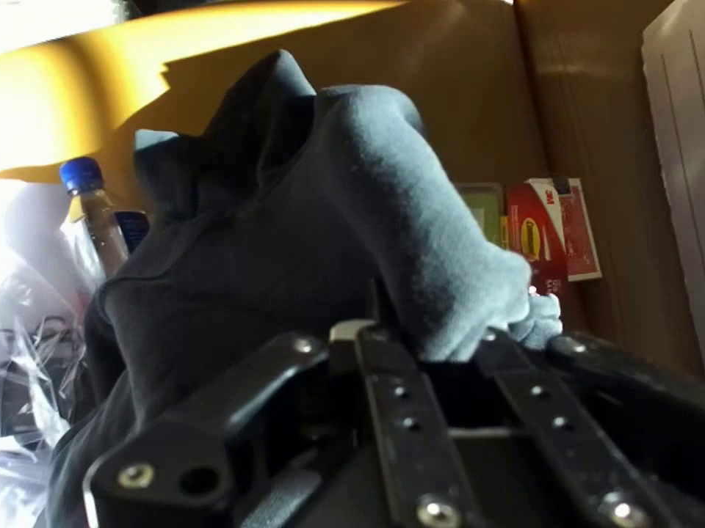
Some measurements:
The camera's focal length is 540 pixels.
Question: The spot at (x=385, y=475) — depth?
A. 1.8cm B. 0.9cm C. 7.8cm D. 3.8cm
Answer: C

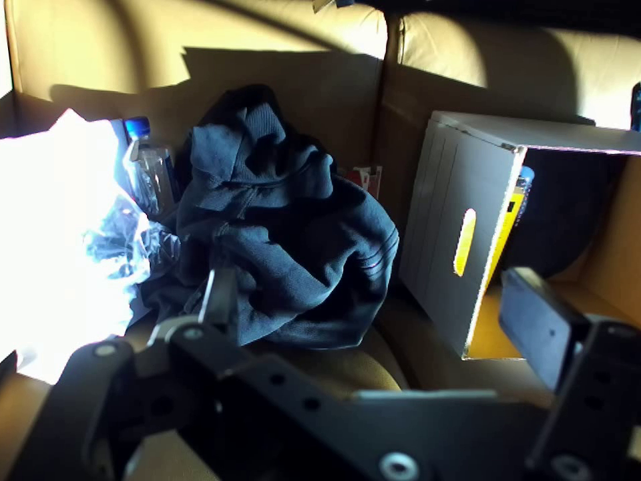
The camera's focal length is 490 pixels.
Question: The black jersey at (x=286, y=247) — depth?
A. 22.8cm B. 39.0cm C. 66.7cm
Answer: C

